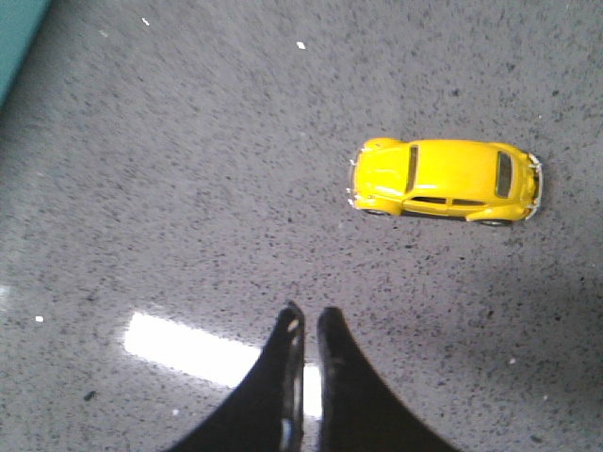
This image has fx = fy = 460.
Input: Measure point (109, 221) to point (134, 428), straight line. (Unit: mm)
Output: Best guess: 146 millimetres.
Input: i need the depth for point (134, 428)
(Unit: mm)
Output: The depth is 310 millimetres.
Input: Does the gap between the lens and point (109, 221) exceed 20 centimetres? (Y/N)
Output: Y
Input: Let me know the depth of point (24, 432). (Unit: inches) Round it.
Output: It's 13 inches away.
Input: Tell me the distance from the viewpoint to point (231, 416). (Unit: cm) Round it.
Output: 7 centimetres or so.
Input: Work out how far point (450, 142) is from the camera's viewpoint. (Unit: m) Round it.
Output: Around 0.26 metres.
